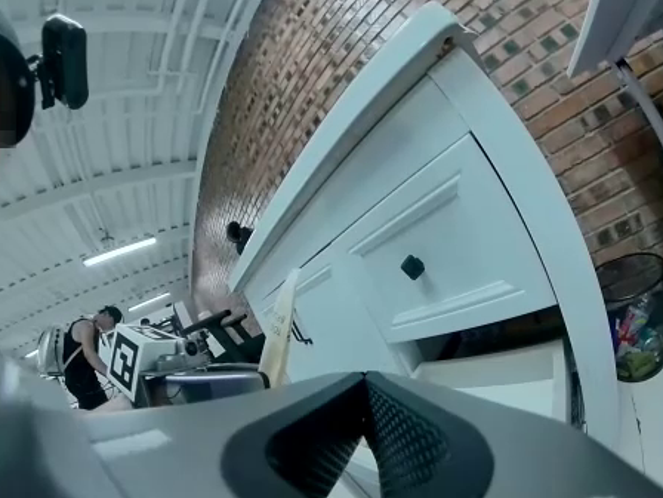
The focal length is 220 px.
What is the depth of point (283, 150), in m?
1.127
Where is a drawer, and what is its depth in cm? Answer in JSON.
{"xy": [453, 218], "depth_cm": 25.9}
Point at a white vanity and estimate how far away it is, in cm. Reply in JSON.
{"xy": [423, 218], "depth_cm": 28.4}
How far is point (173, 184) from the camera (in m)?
2.438
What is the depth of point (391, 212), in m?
0.310
